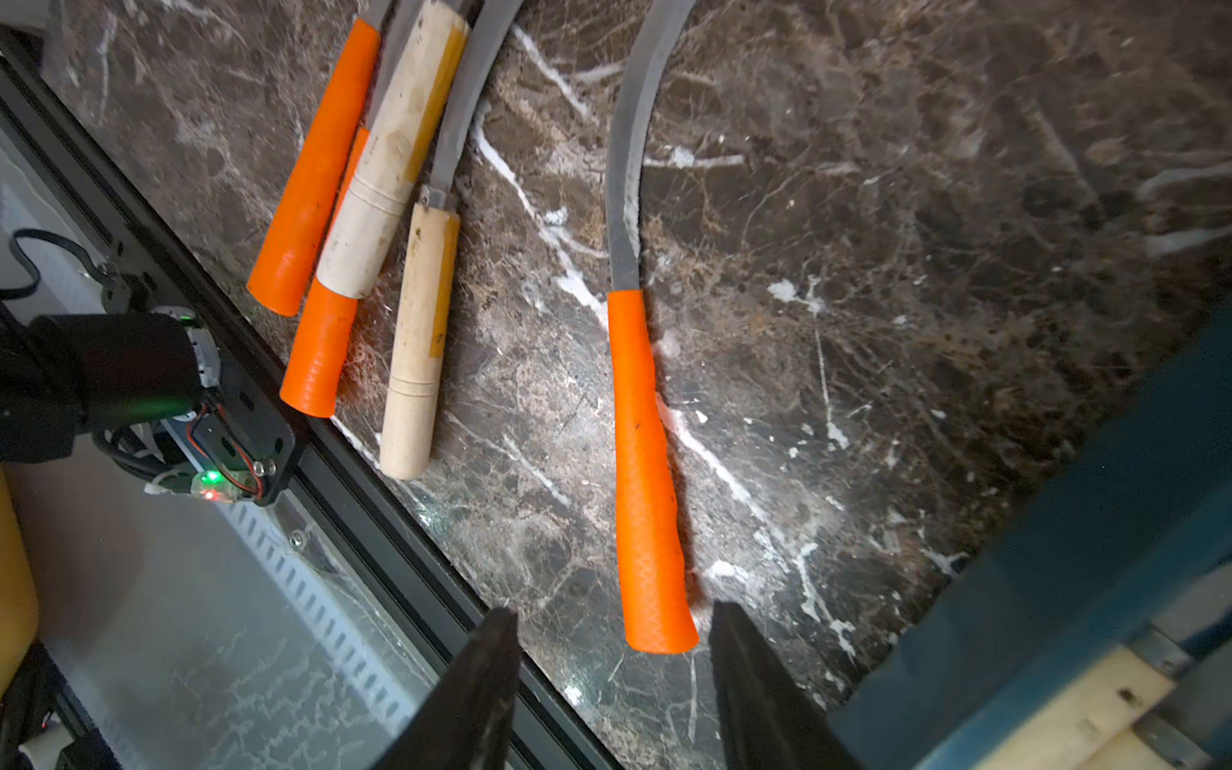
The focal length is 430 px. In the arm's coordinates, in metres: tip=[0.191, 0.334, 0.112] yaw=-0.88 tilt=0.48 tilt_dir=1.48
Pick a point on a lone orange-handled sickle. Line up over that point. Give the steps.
Lone orange-handled sickle: at (643, 467)
Where the gripper would land: (697, 474)
Error right in the image ≈ -0.020 m
Error up in the image ≈ 0.006 m
Image right, in the arm's axes = (cos(yaw), sin(yaw)) = (cos(-0.88), sin(-0.88)) = (0.637, -0.771)
Image up, in the arm's axes = (-sin(yaw), cos(yaw)) = (0.771, 0.637)
Move = error right * image right + error up * image up = -0.020 * (0.637, -0.771) + 0.006 * (0.771, 0.637) = (-0.008, 0.019) m
Goal = tip + move = (0.191, 0.334) + (-0.008, 0.019) = (0.183, 0.353) m
Distance to move = sqrt((-0.008)^2 + 0.019^2) = 0.021 m
Lined up already (within 0.02 m)? 0.021 >= 0.02, so no
